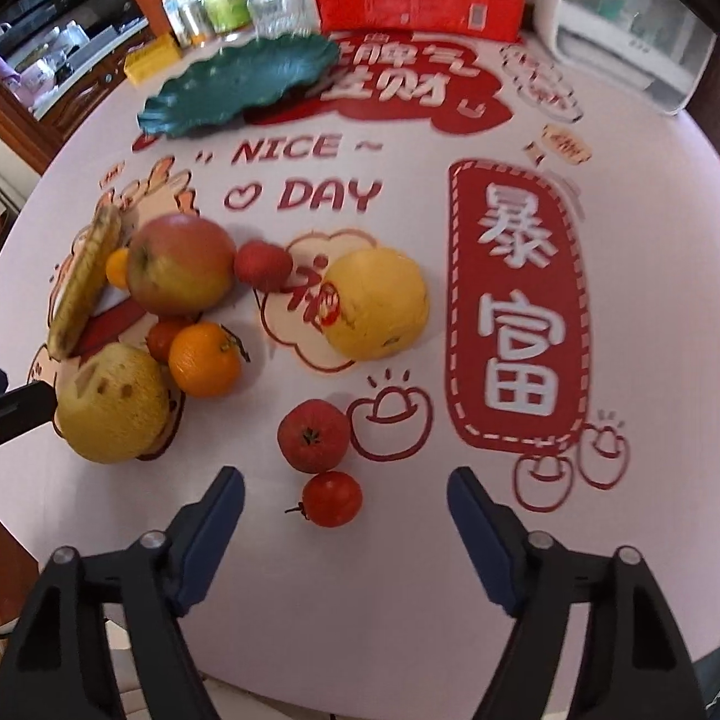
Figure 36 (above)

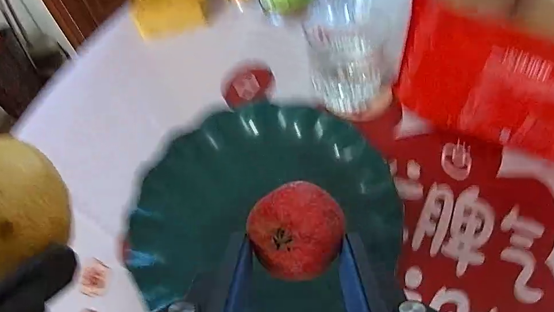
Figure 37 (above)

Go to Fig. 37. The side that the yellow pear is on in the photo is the left.
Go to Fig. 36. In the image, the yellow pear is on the left.
